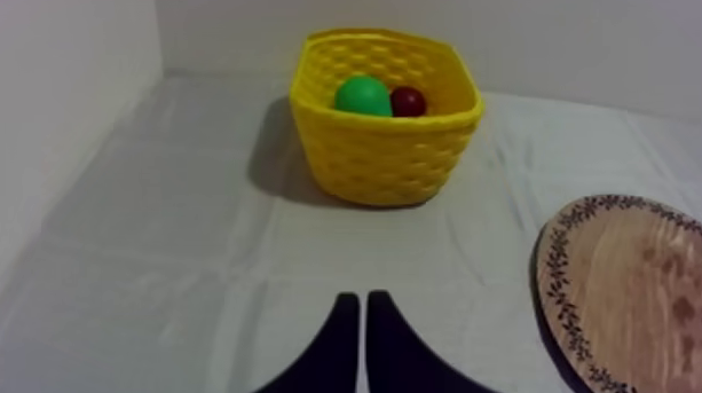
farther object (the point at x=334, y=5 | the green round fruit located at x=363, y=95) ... The point at x=334, y=5
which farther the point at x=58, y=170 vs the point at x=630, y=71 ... The point at x=630, y=71
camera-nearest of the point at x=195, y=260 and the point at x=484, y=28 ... The point at x=195, y=260
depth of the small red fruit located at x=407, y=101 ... 0.552 m
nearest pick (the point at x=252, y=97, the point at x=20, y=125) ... The point at x=20, y=125
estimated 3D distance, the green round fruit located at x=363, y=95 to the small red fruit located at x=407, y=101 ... 0.070 m
